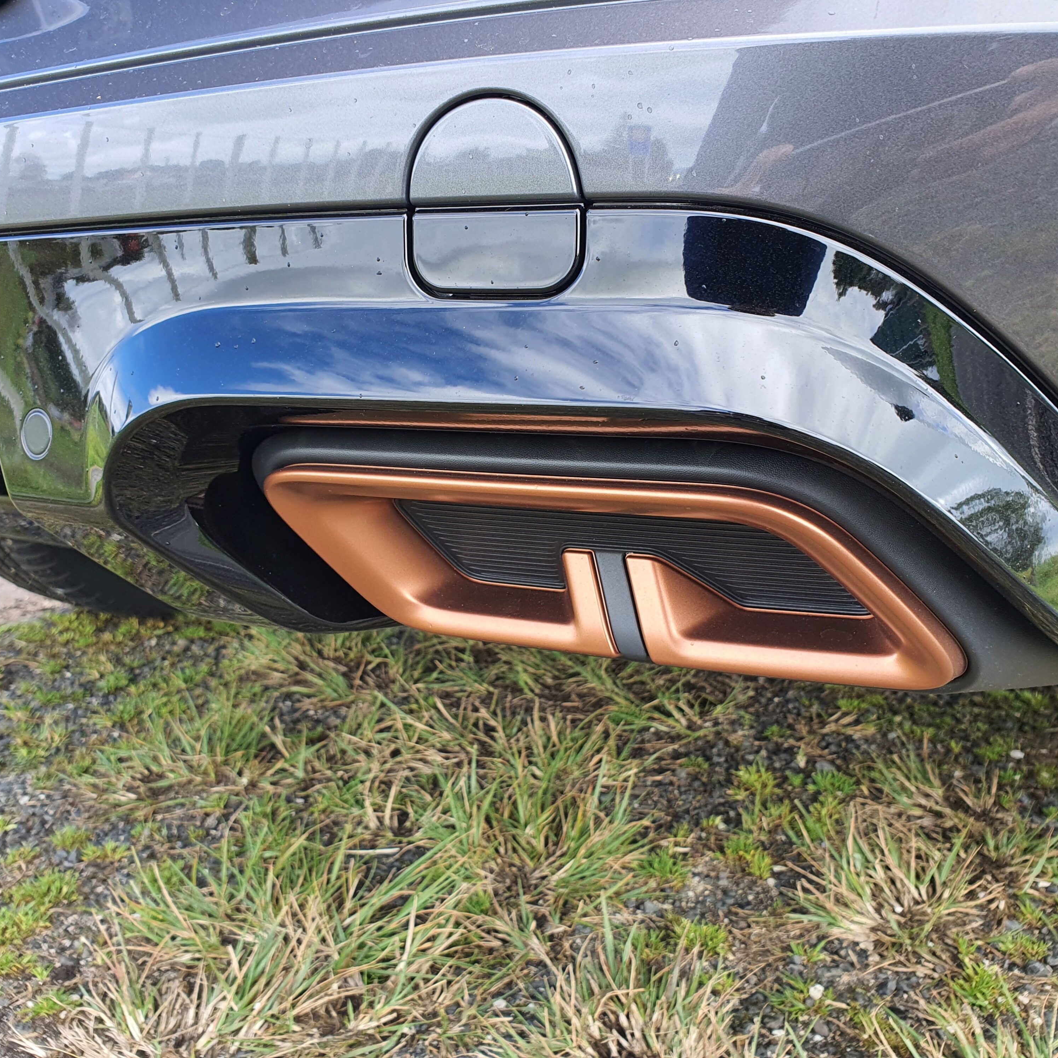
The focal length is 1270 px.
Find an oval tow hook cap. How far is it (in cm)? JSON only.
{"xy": [493, 204], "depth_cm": 45.1}
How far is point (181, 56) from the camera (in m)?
0.491
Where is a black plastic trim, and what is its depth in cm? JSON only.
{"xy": [743, 467], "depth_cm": 46.8}
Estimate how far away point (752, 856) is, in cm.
72.2
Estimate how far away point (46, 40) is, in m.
0.520
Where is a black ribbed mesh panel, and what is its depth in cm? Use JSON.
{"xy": [629, 534], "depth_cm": 52.6}
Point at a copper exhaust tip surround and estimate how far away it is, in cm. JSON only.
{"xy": [587, 600], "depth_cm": 53.5}
